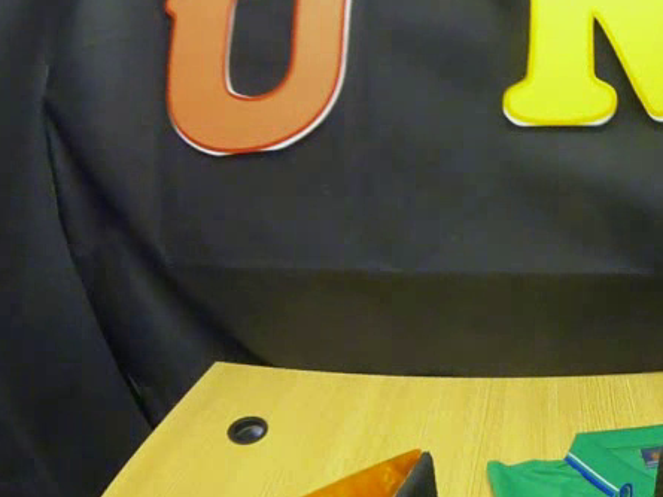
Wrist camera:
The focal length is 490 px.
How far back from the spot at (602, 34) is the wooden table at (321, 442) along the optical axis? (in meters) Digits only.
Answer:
0.155
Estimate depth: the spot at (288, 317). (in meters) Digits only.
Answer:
0.611
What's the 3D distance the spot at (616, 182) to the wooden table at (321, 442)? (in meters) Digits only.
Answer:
0.443
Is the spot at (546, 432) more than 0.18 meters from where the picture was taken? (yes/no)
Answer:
yes
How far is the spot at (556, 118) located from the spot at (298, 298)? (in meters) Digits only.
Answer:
0.374
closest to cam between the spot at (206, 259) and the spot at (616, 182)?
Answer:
spot at (616, 182)
